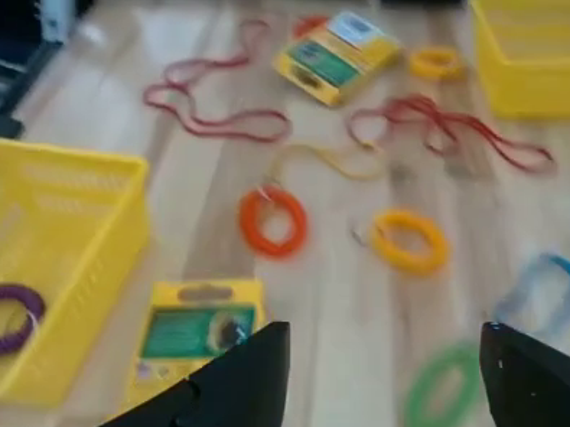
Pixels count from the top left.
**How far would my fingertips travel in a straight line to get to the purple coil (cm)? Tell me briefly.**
About 27.5 centimetres from the purple coil.

